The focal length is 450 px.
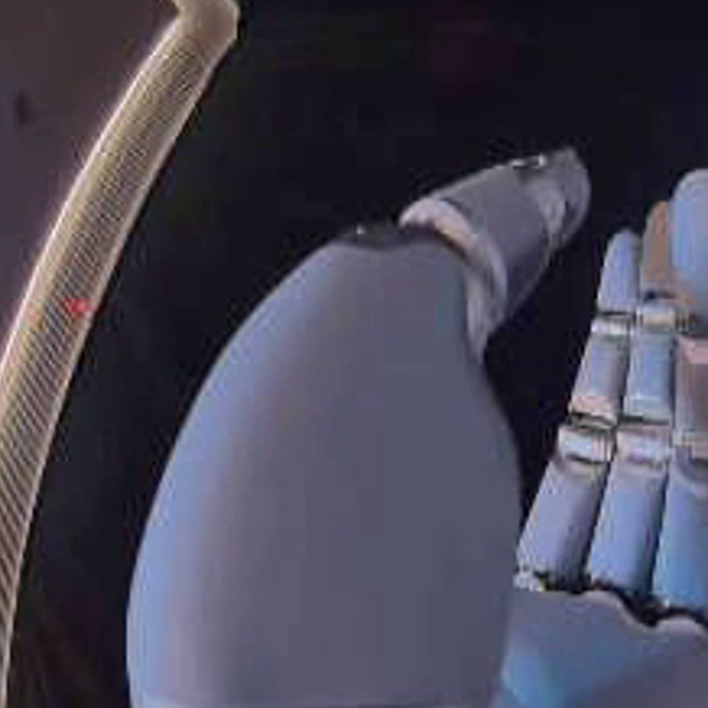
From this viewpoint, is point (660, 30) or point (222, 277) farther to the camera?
point (222, 277)

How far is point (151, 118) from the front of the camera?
1367 mm

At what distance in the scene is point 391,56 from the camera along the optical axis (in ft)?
2.950

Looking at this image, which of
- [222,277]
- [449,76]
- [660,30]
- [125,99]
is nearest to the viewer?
[660,30]

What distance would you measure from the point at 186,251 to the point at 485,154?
81.1 cm

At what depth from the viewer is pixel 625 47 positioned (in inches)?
23.26

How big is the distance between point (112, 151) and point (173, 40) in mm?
349

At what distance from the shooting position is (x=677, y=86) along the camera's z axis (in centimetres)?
52.7

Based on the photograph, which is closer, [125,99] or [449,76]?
[449,76]

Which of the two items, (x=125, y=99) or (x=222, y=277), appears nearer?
(x=222, y=277)

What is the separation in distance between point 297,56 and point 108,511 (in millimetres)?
1085

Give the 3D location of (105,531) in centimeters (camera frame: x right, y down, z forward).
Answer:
(-68.2, 36.8, 110.3)

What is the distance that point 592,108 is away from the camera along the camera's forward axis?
60.6 cm

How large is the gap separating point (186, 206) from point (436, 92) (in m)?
0.765

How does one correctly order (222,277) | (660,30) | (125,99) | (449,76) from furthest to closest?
(125,99), (222,277), (449,76), (660,30)

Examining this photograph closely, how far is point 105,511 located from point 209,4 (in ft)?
4.249

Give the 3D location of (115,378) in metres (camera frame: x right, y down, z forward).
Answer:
(-0.702, 0.060, 1.242)

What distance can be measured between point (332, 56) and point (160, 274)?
65.3cm

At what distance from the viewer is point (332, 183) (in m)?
0.891

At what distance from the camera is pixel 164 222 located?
1281 millimetres

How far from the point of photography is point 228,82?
1298 millimetres

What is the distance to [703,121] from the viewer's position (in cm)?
49.4

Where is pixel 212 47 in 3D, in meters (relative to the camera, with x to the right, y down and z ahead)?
(-0.531, -0.816, 1.391)
